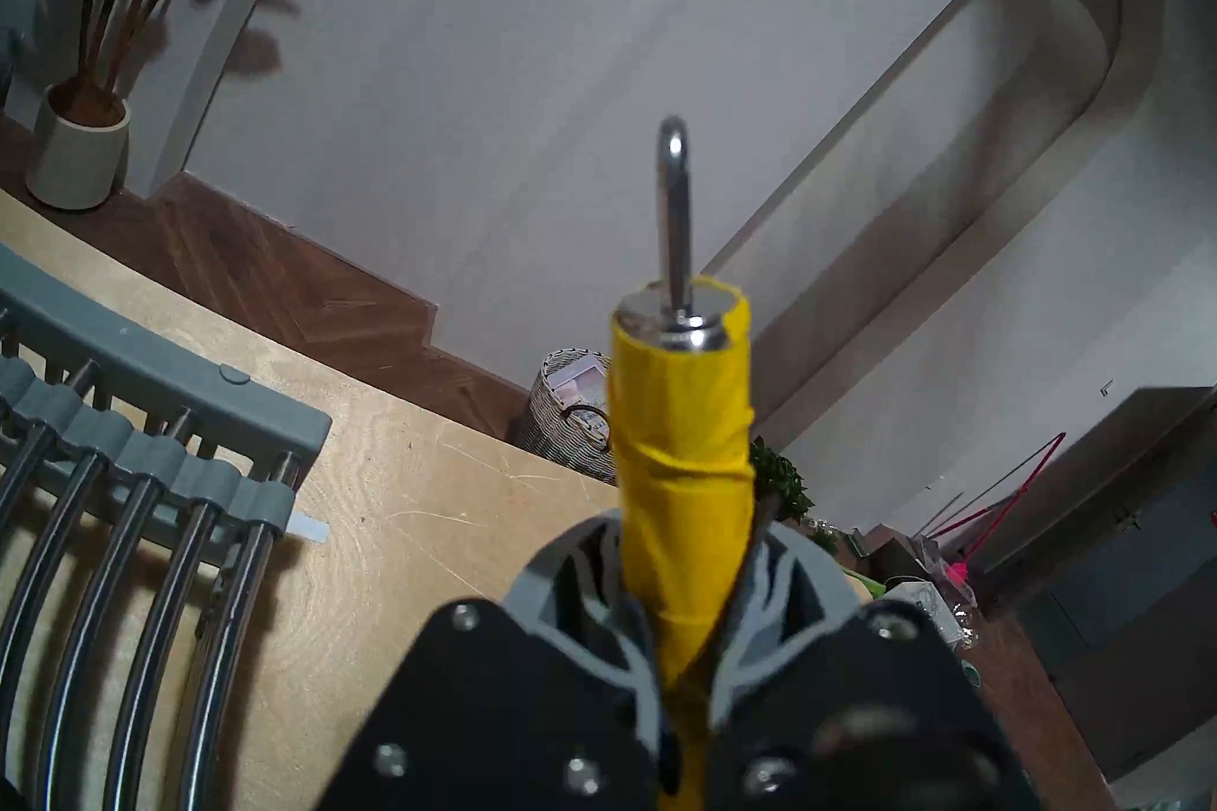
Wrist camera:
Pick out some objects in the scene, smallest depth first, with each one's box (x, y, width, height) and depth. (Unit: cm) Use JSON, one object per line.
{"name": "woven basket", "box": [509, 348, 107, 137], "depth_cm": 124.6}
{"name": "green leafy plant", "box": [749, 436, 66, 85], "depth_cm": 190.7}
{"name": "cardboard box", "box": [859, 524, 69, 59], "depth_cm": 248.9}

